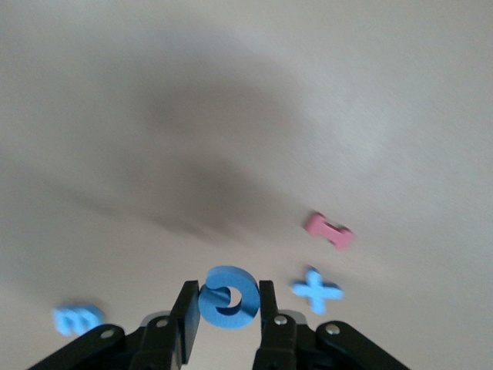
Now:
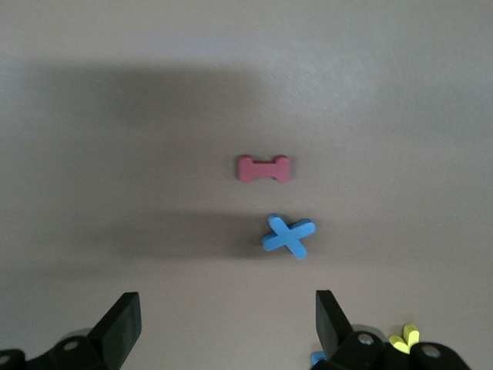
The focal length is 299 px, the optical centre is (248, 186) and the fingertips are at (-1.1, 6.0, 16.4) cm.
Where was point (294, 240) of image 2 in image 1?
[320, 296]
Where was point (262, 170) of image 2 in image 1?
[327, 232]
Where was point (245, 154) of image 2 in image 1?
[321, 213]
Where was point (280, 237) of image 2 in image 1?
[310, 288]
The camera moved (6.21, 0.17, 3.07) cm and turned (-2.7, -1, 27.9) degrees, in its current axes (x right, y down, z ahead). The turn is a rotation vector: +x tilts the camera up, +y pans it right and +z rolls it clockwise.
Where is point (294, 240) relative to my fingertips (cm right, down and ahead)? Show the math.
Same point in image 1: (320, 296)
Lens distortion: small
Without the rotation = (320, 296) rotated by (2.7, 1, -27.9) degrees = (364, 234)
Shift in x = 364 - 294 = 70 px
Pixels from centre = 364 - 248 = 116 px
Depth = (focal length · move right - pixels from centre · move ahead) / shift = (299 · 6.21 - 116 · 3.07) / 70 = (1856.79 - 356.12) / 70 = 1500.67 / 70 = 21.4 cm
Right of the camera = (x - centre x) · depth / focal length = (294 - 248) · 21.4 / 299 = 3.3 cm
Down from the camera = (y - centre y) · depth / focal length = (240 - 186) · 21.4 / 299 = 3.9 cm
From the fingertips = (right, down, depth) - fingertips = (3.3, 3.9, 21.4) - (-1.1, 6.0, 16.4) = (4.4, -2.1, 5.0) cm
Between the fingers? no
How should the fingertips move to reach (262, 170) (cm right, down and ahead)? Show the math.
Same point in image 1: (327, 232)
Lens distortion: small
Without the rotation = (327, 232) rotated by (2.7, 1, -27.9) degrees = (341, 175)
Shift in x = 341 - 262 = 79 px
Pixels from centre = 341 - 248 = 93 px
Depth = (focal length · move right - pixels from centre · move ahead) / shift = (299 · 6.21 - 93 · 3.07) / 79 = (1856.79 - 285.51) / 79 = 1571.28 / 79 = 19.9 cm
Right of the camera = (x - centre x) · depth / focal length = (262 - 248) · 19.9 / 299 = 0.9 cm
Down from the camera = (y - centre y) · depth / focal length = (170 - 186) · 19.9 / 299 = -1.1 cm
From the fingertips = (right, down, depth) - fingertips = (0.9, -1.1, 19.9) - (-1.1, 6.0, 16.4) = (2.0, -7.1, 3.5) cm
Between the fingers? no
